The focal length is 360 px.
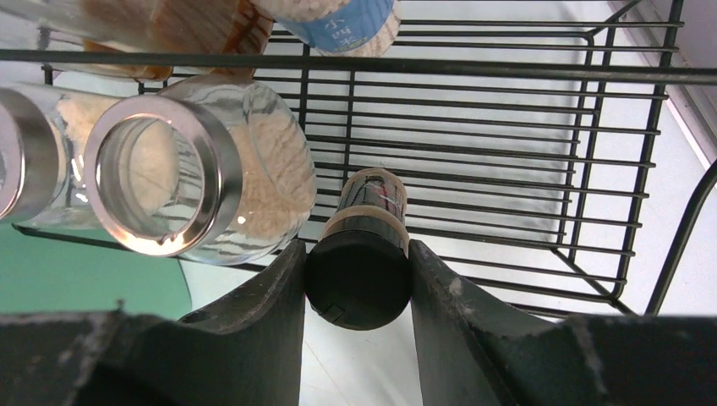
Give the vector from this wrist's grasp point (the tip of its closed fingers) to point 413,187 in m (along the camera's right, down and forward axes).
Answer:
(0.053, -0.035, 0.223)

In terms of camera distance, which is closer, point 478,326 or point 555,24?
point 478,326

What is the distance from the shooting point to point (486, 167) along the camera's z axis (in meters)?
0.355

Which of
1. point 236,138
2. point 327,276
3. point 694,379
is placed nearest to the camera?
point 694,379

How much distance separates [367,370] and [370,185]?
0.940ft

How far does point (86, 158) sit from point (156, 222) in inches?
1.51

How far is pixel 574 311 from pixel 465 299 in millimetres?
345

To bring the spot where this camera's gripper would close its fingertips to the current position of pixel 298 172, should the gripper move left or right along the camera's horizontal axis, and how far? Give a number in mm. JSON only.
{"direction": "left", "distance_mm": 35}

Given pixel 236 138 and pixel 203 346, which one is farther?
pixel 236 138

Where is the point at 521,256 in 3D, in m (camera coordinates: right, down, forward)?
(0.160, 0.052, 0.363)

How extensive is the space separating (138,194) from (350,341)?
0.314 metres

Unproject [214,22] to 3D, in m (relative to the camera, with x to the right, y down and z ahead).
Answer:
(-0.084, -0.104, 0.205)

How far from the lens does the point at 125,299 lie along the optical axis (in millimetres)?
356

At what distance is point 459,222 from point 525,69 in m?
0.263

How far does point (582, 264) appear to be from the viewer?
1.156ft

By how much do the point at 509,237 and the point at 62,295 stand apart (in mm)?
404

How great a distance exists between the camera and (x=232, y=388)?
6.3 centimetres

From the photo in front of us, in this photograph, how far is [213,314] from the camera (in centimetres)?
7.3

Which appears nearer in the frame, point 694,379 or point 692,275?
point 694,379

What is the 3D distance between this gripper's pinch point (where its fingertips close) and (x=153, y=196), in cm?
9.4

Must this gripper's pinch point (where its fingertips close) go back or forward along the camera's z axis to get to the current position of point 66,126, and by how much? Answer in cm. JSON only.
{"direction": "forward", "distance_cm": 2.9}

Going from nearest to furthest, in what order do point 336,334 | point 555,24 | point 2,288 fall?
point 2,288
point 555,24
point 336,334

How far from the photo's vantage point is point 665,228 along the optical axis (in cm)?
33.3

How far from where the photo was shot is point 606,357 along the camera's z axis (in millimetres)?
36

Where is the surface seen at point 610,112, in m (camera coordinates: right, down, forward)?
(0.226, -0.084, 0.327)

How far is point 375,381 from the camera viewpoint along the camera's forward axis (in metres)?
0.416

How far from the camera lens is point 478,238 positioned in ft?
1.209
